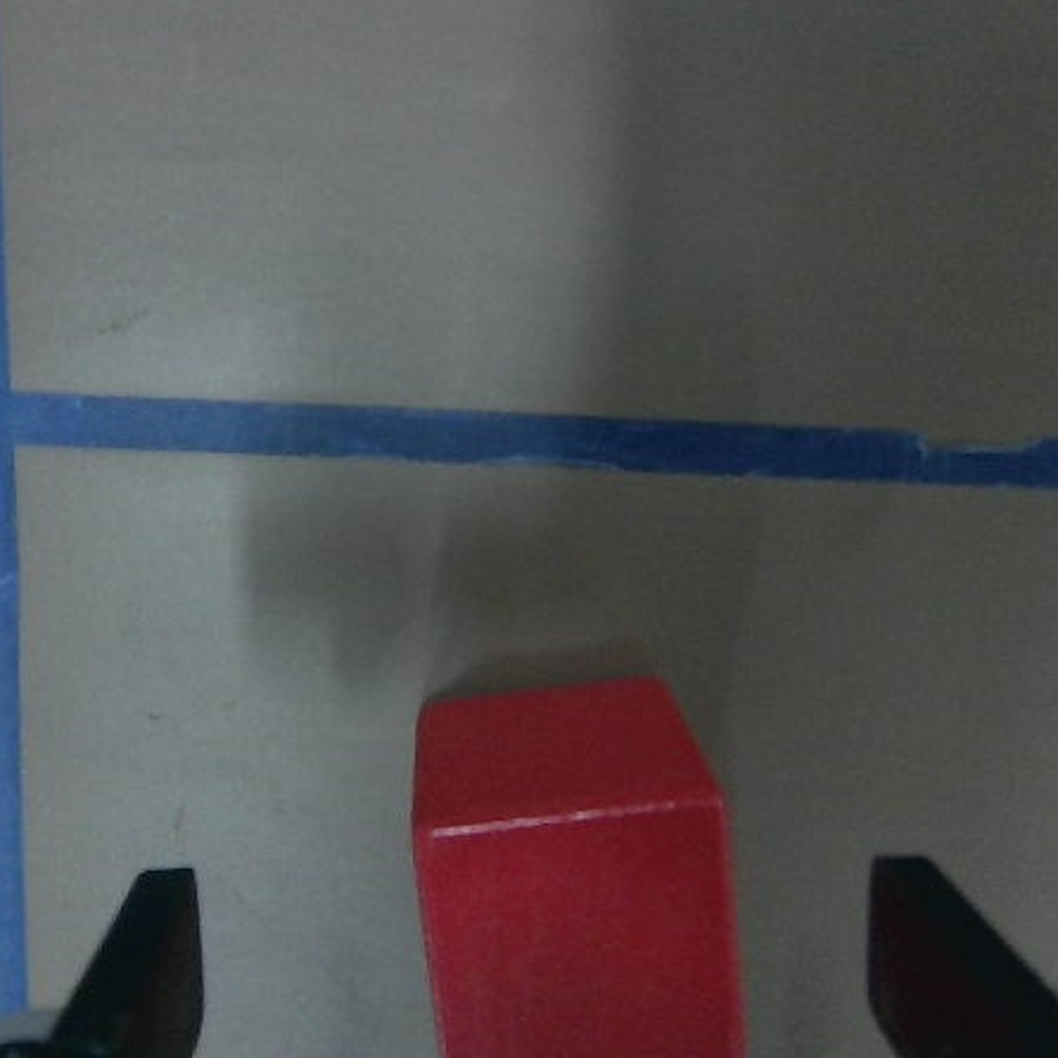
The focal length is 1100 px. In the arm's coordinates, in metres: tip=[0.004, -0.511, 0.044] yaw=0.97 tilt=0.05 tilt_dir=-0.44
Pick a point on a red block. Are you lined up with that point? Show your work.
Red block: at (568, 807)
Where the gripper would land: (519, 848)
Gap right in the picture ≈ 0.008 m
Gap up in the picture ≈ 0.006 m
Picture right, in the arm's axes = (cos(yaw), sin(yaw)) = (cos(0.97), sin(0.97)) = (0.565, 0.825)
Picture up, in the arm's axes = (-sin(yaw), cos(yaw)) = (-0.825, 0.565)
Move = gap right × picture right + gap up × picture up = 0.008 × (0.565, 0.825) + 0.006 × (-0.825, 0.565) = (0.000, 0.010) m
Goal = tip + move = (0.004, -0.511) + (0.000, 0.010) = (0.004, -0.501) m
Distance to move = √(0.000² + 0.010²) = 0.010 m
Lined up (within 0.02 m)? 0.010 < 0.02, so yes
